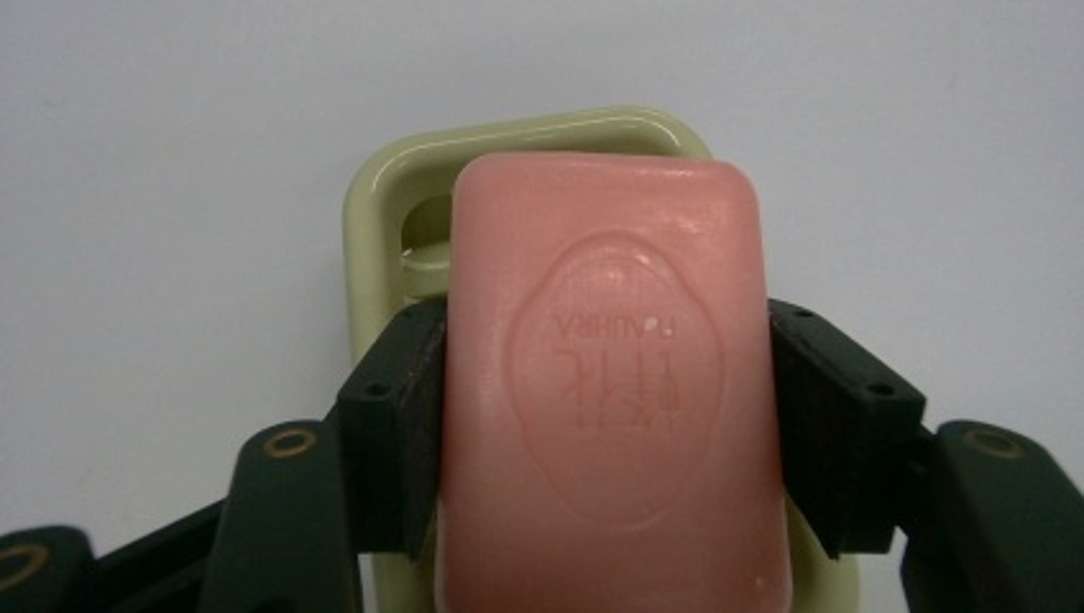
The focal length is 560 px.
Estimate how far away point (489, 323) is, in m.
0.081
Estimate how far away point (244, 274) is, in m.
0.149
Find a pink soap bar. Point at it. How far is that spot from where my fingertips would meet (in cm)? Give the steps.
Where the fingertips would meet: pixel (589, 343), depth ~ 11.4 cm
Pink soap bar: pixel (612, 512), depth ~ 7.6 cm
Ahead = object depth - fingertip depth = 7.6 - 11.4 = -3.8 cm
Right of the fingertips ~ 0.0 cm
Down from the fingertips ~ 2.1 cm
Straight-line distance = sqrt(ahead**2 + right**2 + down**2) = sqrt((-3.8)**2 + 0.0**2 + 2.1**2) = 4.3 cm
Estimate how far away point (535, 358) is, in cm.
8.0
